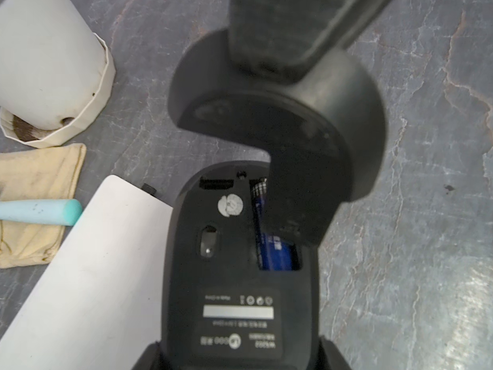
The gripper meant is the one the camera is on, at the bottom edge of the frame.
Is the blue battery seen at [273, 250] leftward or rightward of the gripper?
right
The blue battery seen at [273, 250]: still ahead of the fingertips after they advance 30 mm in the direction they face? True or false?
false
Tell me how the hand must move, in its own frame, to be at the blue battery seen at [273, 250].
right 14 mm, then up 33 mm, then forward 14 mm
